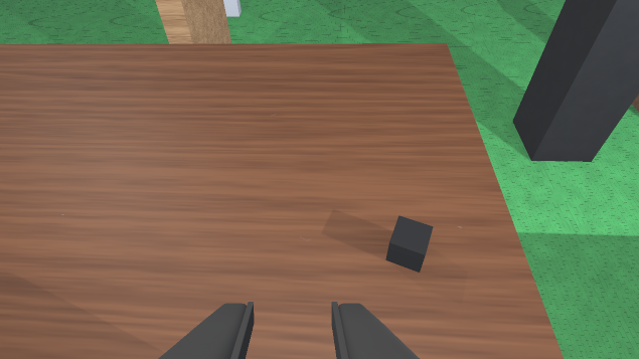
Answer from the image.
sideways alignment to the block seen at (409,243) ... 8.9 cm to the right
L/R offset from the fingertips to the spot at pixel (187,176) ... 12.0 cm to the left
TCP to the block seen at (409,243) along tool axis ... 20.1 cm
